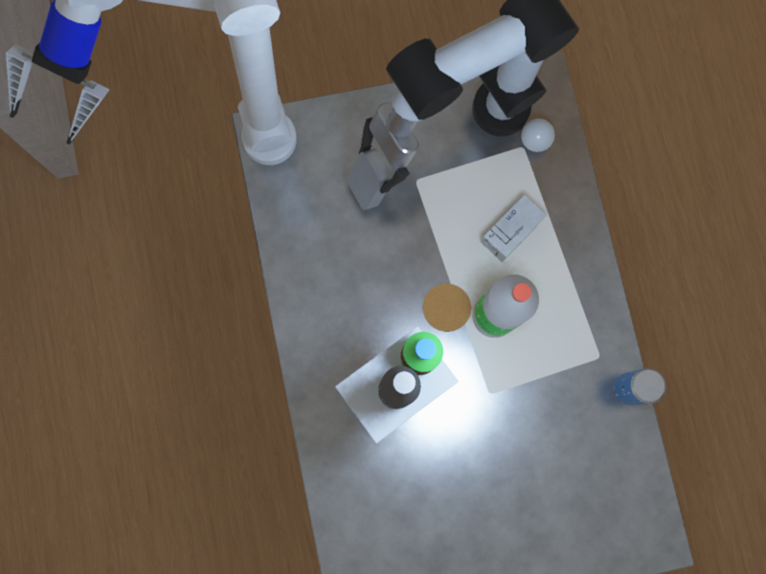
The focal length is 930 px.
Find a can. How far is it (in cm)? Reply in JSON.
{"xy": [640, 386], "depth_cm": 172.6}
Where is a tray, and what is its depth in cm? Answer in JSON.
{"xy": [369, 178], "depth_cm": 178.7}
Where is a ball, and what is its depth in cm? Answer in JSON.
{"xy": [537, 135], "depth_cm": 185.6}
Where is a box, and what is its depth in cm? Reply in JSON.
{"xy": [512, 228], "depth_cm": 183.4}
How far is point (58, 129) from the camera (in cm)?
269.7
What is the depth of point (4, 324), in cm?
275.0
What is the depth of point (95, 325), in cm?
275.8
